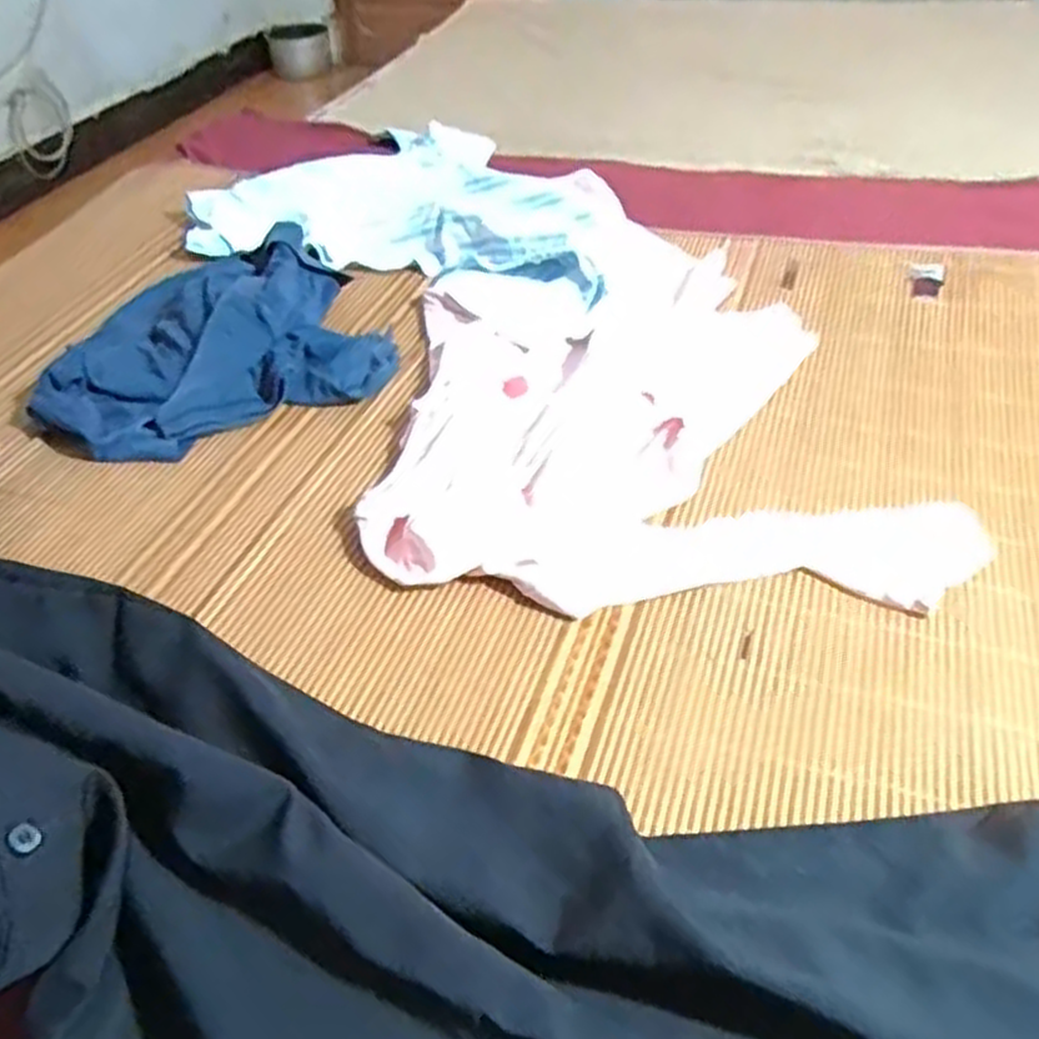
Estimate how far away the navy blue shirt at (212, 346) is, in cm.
87.4
